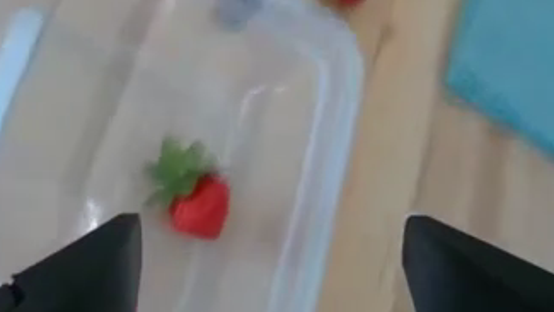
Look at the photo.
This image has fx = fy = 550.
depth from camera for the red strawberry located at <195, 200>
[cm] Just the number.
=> 23.6
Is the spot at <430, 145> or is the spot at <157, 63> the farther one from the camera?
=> spot at <430, 145>
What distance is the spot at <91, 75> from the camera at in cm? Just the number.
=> 25.1
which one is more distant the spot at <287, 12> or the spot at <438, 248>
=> spot at <287, 12>
